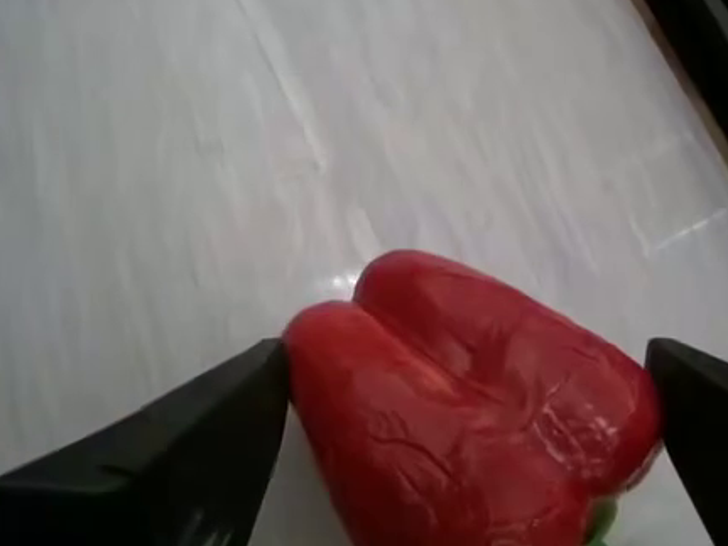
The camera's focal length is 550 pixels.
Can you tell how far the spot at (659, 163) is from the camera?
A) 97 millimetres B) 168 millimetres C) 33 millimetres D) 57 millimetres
B) 168 millimetres
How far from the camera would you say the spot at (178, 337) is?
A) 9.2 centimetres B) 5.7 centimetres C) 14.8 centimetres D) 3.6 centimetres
C) 14.8 centimetres
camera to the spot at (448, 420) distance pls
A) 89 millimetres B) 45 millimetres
A) 89 millimetres
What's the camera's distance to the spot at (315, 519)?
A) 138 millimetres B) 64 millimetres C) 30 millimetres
A) 138 millimetres
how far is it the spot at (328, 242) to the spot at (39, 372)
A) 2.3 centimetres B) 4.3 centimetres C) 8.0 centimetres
C) 8.0 centimetres
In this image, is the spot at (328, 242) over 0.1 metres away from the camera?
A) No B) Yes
B) Yes
